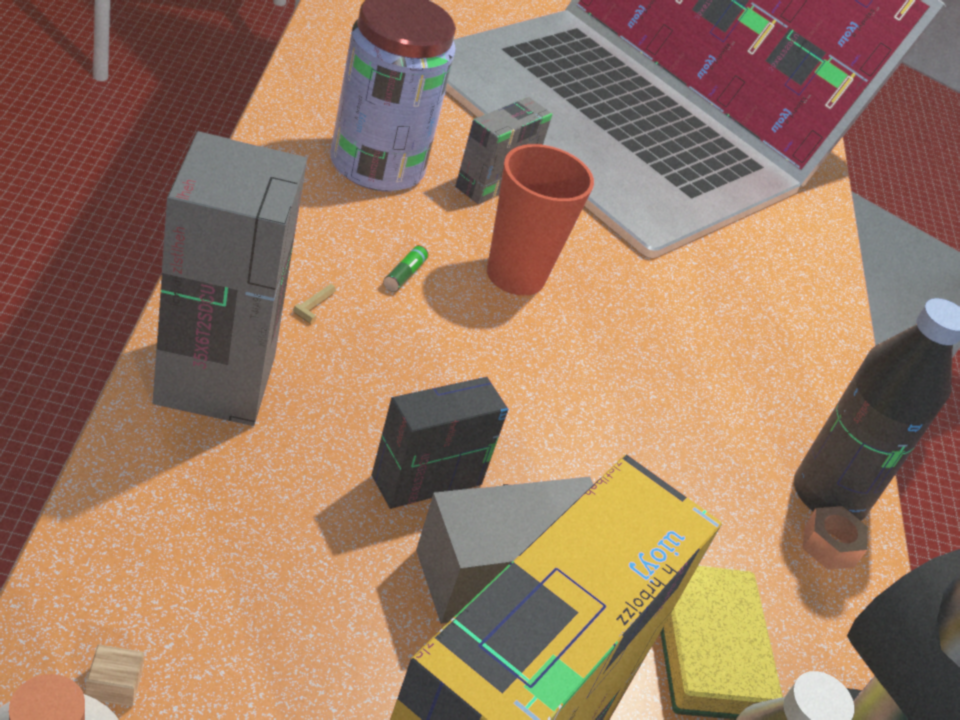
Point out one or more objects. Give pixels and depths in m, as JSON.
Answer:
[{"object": "battery", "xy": [405, 268], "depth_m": 0.987}, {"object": "block", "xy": [115, 675], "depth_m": 0.681}]

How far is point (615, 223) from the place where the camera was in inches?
43.39

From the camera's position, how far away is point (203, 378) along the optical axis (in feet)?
2.71

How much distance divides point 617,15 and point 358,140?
41.8 centimetres

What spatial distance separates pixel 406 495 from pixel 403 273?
0.725 ft

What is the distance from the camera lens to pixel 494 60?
1.25 meters

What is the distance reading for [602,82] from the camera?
126.2 centimetres

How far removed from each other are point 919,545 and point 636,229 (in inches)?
50.11

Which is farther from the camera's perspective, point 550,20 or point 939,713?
point 550,20

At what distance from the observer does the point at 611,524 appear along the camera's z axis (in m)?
0.60

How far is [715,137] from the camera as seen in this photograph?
48.72 inches

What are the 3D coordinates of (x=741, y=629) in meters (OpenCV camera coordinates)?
(0.164, 0.169, 0.794)

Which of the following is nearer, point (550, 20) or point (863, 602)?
point (863, 602)

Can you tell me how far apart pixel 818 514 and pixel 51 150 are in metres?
1.86

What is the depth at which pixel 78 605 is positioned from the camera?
729 millimetres

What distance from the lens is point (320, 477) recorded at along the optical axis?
0.84 metres

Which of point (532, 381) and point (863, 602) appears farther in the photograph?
point (532, 381)

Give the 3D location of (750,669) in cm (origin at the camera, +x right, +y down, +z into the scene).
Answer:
(16.6, 18.9, 77.4)
